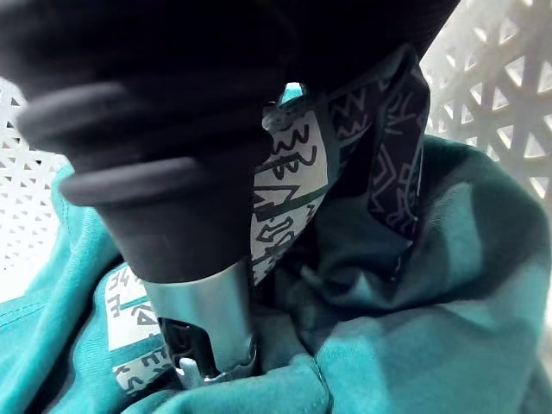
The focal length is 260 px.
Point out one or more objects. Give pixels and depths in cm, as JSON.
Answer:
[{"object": "black-and-white patterned cloth", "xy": [297, 172], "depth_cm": 7.0}]

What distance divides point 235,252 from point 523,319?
3.16 inches

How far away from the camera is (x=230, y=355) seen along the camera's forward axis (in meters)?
0.07

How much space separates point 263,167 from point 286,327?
0.05m

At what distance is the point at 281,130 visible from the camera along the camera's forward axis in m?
0.07

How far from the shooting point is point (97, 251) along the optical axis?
95 millimetres

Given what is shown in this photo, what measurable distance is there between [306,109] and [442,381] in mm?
79

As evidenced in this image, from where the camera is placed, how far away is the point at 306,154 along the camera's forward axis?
6.9 cm

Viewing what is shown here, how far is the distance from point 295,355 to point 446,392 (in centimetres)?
3.9

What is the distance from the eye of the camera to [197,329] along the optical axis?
0.06 metres

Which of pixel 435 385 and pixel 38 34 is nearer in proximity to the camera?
pixel 38 34

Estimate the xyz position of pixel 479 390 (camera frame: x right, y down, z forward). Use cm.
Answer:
(5.5, 4.5, 6.7)

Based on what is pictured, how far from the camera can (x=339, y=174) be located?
84mm

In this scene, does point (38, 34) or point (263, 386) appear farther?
point (263, 386)

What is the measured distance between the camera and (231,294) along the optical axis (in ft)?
0.20

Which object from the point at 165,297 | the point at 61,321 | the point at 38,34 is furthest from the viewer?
the point at 61,321

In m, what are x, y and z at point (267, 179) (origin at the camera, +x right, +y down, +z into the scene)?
(0.000, -0.009, 0.068)

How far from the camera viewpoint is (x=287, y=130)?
0.07 m
